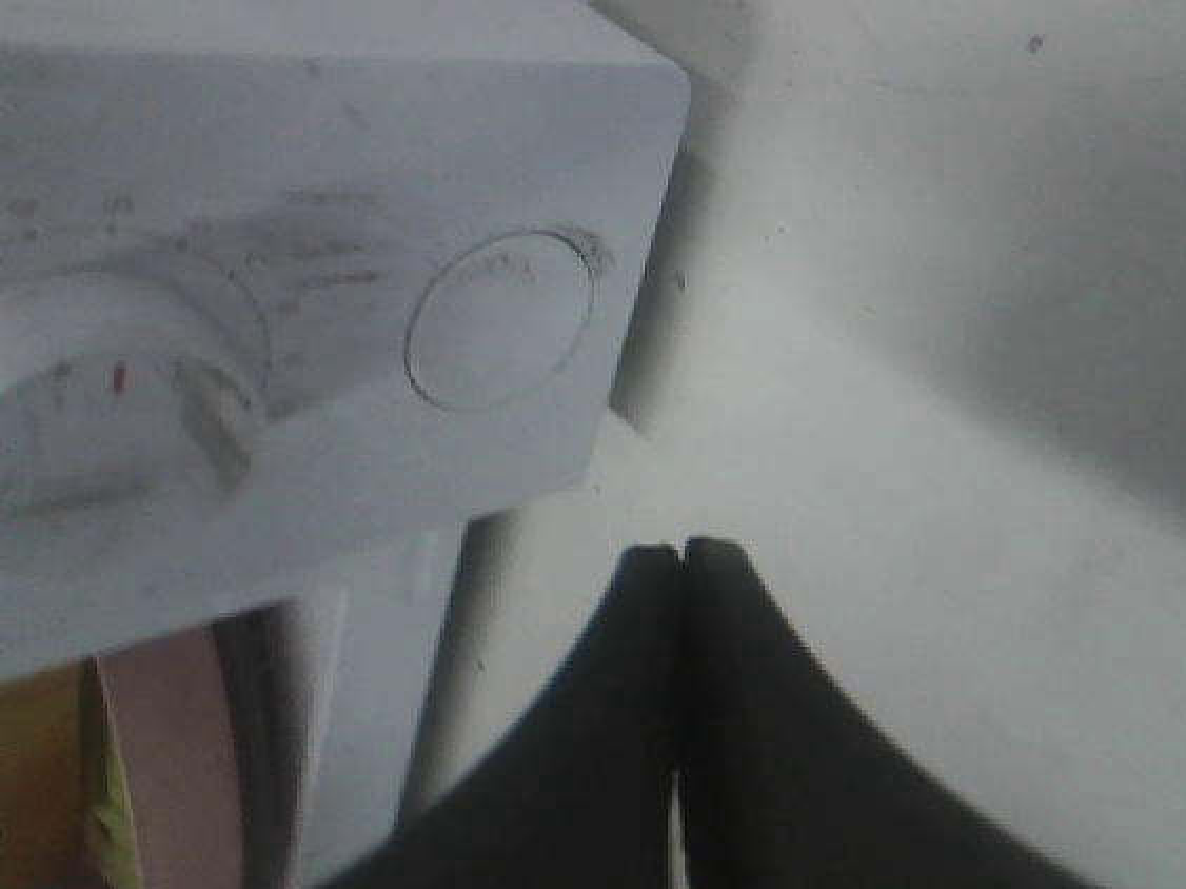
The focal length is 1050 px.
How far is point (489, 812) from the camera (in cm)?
6.8
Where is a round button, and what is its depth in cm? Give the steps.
Location: (498, 323)
Edges: (410, 365), (591, 275)
Size in the image = √((591 − 410)² + (365 − 275)²) = 202 px
True size ≈ 3.4 cm
Distance = focal length × true size ÷ size in the image = 1050 × 3.4 ÷ 202 = 17.7 cm
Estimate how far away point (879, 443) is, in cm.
17.9
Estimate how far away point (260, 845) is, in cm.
28.5
